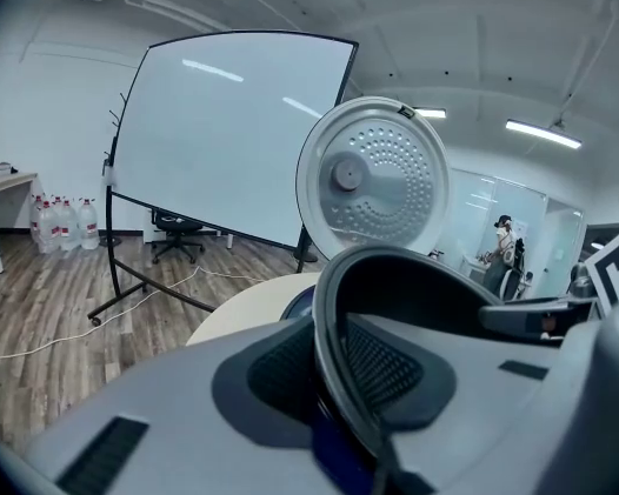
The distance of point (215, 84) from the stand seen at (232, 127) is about 23 cm.
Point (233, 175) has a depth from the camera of 62 cm.
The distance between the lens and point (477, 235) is 255 cm.
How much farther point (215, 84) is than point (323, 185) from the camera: 29 cm.
